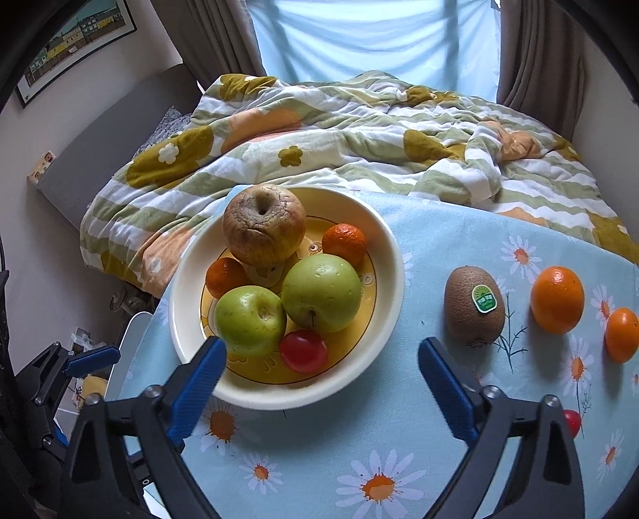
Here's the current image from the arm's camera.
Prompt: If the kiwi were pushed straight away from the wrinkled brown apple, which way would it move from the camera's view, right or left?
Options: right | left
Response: right

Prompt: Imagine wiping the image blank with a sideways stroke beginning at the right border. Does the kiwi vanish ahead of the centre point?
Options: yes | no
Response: yes

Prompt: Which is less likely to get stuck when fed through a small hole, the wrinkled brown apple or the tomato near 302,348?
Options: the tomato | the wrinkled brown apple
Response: the tomato

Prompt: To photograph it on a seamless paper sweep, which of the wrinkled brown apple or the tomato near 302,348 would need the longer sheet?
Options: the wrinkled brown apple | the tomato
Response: the wrinkled brown apple

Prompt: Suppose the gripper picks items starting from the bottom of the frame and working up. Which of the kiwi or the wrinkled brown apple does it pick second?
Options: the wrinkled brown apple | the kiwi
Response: the wrinkled brown apple

